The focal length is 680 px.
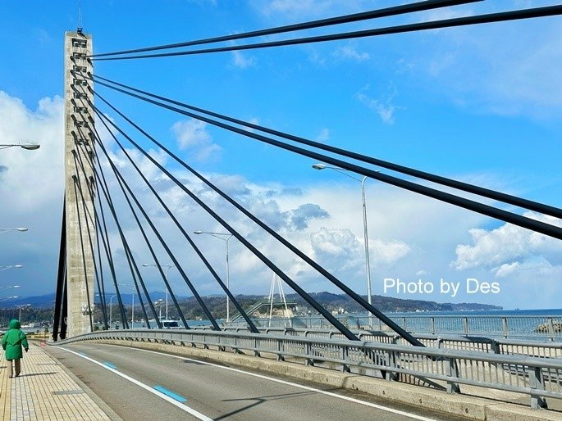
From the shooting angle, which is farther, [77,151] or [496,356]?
[77,151]

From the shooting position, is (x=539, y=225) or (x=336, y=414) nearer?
(x=539, y=225)

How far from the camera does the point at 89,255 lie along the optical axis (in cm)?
4434

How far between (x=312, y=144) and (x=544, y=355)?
662 cm

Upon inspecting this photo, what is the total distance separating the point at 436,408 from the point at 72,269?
37.7 metres

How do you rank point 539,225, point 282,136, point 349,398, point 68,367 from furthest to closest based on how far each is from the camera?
1. point 68,367
2. point 282,136
3. point 349,398
4. point 539,225

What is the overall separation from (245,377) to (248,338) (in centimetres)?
395

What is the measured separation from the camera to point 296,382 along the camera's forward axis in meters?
14.2

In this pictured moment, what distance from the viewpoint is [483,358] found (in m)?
9.54

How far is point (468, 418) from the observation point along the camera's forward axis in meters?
9.23

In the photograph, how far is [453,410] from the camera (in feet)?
31.7

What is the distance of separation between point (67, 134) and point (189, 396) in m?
34.1

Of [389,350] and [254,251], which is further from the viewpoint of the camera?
[254,251]

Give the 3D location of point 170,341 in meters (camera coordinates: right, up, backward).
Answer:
(-4.45, -5.29, -27.12)

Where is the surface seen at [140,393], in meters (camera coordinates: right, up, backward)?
(-2.71, -3.54, -13.05)

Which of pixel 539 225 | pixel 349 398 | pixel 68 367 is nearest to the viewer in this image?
pixel 539 225

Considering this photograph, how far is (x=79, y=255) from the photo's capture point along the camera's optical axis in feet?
147

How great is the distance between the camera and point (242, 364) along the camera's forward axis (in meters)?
18.2

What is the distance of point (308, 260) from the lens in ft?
45.7

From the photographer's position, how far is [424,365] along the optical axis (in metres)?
11.7

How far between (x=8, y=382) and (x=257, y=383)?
5532mm

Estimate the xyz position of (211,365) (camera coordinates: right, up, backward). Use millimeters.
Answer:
(-1918, -4275, -18578)

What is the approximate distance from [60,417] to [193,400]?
8.36 ft
